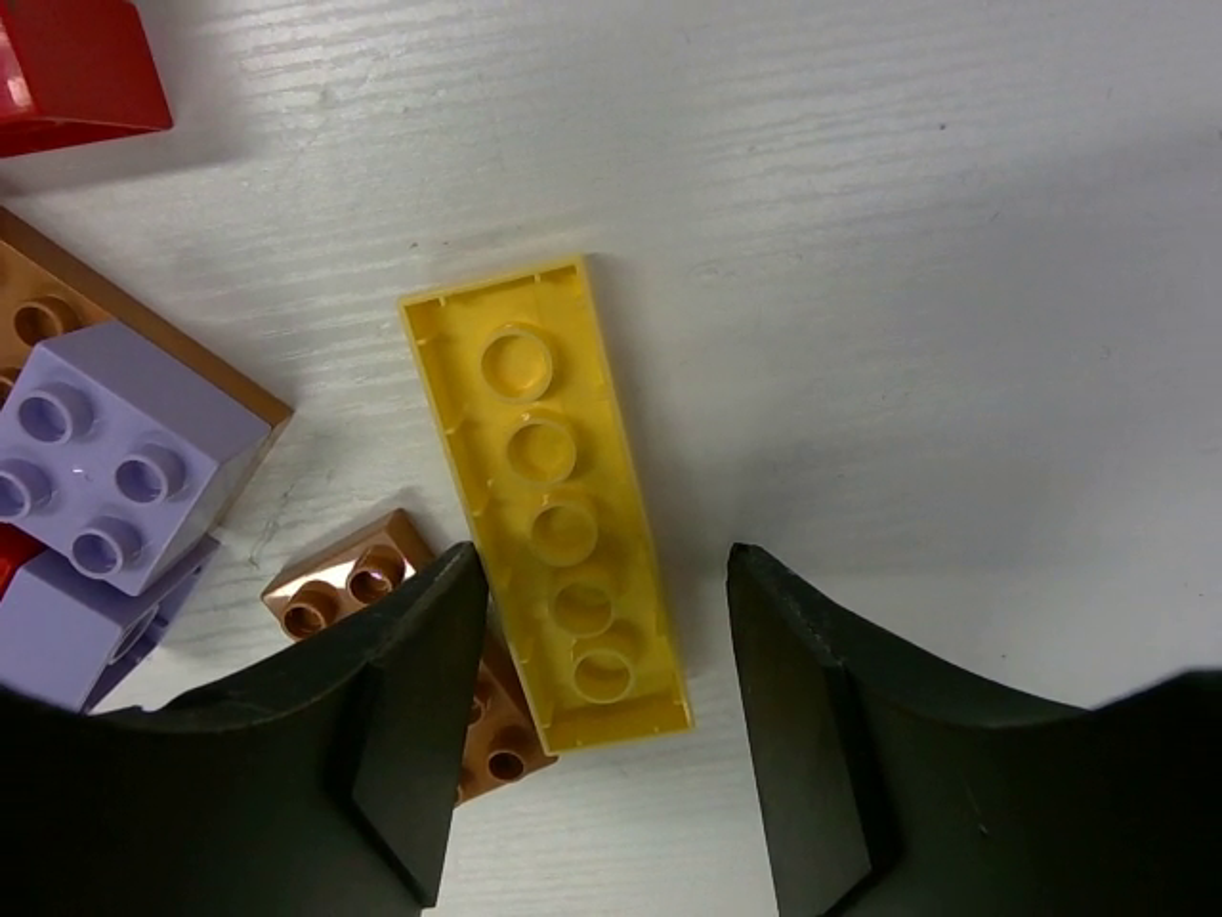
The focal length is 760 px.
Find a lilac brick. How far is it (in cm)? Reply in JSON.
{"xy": [105, 478], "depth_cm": 11.5}
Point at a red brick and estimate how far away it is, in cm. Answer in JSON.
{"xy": [73, 69], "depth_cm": 10.3}
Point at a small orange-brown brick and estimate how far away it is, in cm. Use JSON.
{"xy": [363, 579], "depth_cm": 14.3}
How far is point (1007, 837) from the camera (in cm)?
4.9
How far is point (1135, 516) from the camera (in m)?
0.144
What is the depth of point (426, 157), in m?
0.125
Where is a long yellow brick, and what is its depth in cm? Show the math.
Position in the image: (548, 501)
Endpoints: (471, 532), (640, 491)
Size in the image = √((640 − 471)² + (532 − 491)²) = 174 px
Physical size ≈ 3.1 cm
Depth = focal length × physical size ÷ size in the image = 760 × 3.1 ÷ 174 = 13.5 cm
